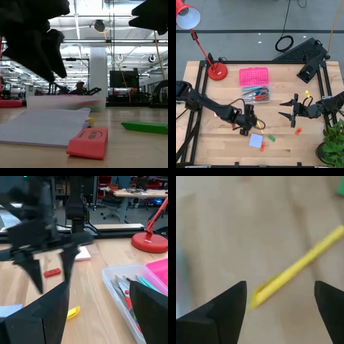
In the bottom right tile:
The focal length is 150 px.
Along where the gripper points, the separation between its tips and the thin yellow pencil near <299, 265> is 6.4 cm.
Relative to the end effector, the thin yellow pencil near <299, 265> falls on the right.
